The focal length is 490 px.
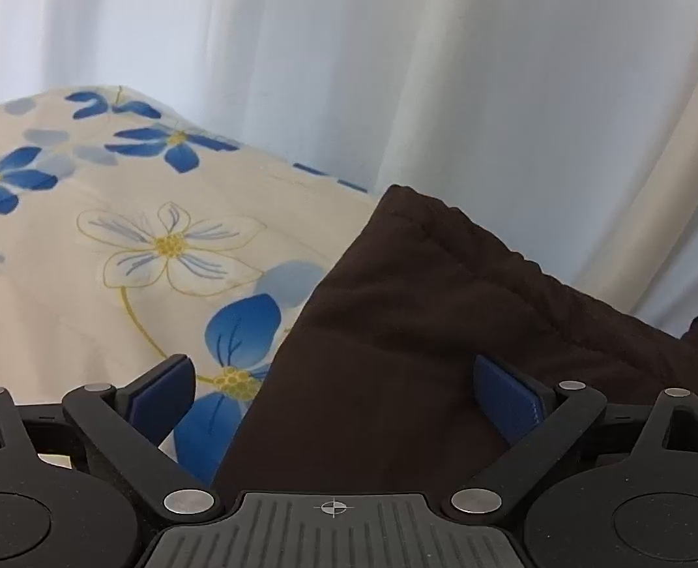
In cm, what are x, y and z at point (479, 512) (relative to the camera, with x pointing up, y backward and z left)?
(-3.2, -6.2, -1.8)

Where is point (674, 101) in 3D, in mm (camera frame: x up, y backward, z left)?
(141, -316, -266)

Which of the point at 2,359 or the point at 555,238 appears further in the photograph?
the point at 555,238

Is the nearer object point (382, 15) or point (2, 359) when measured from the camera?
point (2, 359)

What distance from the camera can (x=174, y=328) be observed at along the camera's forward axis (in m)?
0.214

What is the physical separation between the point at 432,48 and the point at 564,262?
0.222m

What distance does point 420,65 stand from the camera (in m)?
0.357

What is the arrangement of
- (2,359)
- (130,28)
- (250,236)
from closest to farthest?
(2,359) → (250,236) → (130,28)

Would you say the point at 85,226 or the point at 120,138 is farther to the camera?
the point at 120,138

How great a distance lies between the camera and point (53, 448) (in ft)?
0.271

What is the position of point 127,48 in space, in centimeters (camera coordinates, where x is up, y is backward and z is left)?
(23.4, -42.0, 22.4)

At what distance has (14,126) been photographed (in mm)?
324

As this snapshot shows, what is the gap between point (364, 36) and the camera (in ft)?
1.189

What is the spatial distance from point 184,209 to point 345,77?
18.9cm

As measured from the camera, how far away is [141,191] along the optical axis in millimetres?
296

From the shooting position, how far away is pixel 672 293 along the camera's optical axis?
1.301 ft

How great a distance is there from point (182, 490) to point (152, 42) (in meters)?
0.466

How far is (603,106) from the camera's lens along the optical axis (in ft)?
1.115

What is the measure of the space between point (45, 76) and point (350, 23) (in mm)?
332

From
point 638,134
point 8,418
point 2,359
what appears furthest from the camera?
point 638,134

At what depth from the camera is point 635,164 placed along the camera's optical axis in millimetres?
356

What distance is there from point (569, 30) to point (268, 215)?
0.265 metres

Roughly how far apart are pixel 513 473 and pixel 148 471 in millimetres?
57
